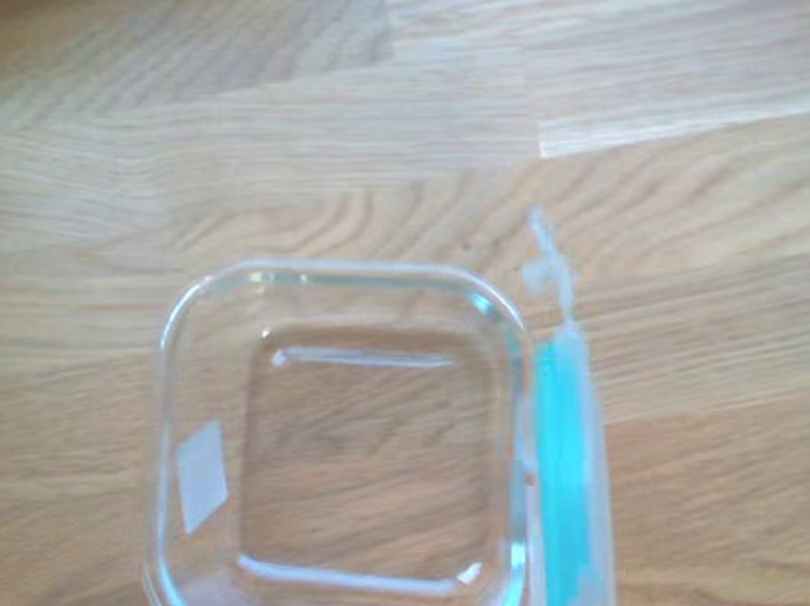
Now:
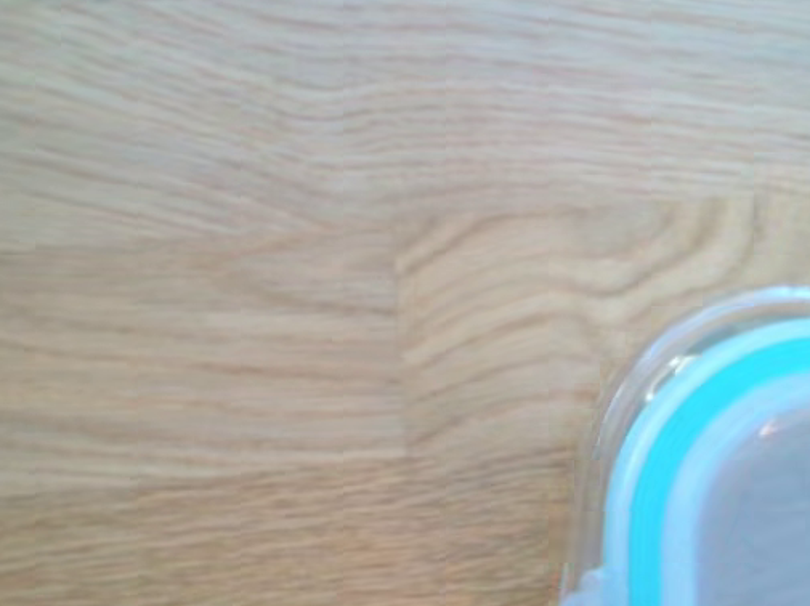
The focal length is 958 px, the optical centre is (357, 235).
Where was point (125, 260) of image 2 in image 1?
[41, 256]
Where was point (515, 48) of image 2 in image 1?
[234, 126]
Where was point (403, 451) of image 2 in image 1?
[183, 343]
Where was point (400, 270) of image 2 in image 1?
[179, 248]
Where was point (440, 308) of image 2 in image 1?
[200, 266]
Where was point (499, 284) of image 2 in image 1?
[231, 250]
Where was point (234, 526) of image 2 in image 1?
[98, 388]
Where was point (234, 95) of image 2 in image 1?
[92, 167]
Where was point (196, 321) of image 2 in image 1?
[76, 284]
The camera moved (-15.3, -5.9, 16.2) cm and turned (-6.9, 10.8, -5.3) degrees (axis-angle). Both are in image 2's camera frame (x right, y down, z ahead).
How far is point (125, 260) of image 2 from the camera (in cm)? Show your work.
Same point in image 1: (41, 256)
Lens distortion: small
With the camera's turn undone = (41, 256) rotated by (6.9, -10.8, 5.3) degrees = (-173, 96)
Parallax in x = -173 - 125 = -298 px
Pixels from centre = -173 - 357 = -530 px
Depth = (focal length * move right - pixels from centre * move ahead) / parallax = (958 * (-15.3) - (-530) * 16.2) / (-298) = (-14657.4 - (-8586)) / (-298) = -6071.4 / (-298) = 20.4 cm
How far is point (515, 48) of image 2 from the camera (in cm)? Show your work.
Same point in image 1: (234, 126)
Lens distortion: small
With the camera's turn undone = (234, 126) rotated by (6.9, -10.8, 5.3) degrees = (56, -21)
Parallax in x = 56 - 515 = -459 px
Pixels from centre = 56 - 357 = -301 px
Depth = (focal length * move right - pixels from centre * move ahead) / parallax = (958 * (-15.3) - (-301) * 16.2) / (-459) = (-14657.4 - (-4876.2)) / (-459) = -9781.2 / (-459) = 21.3 cm
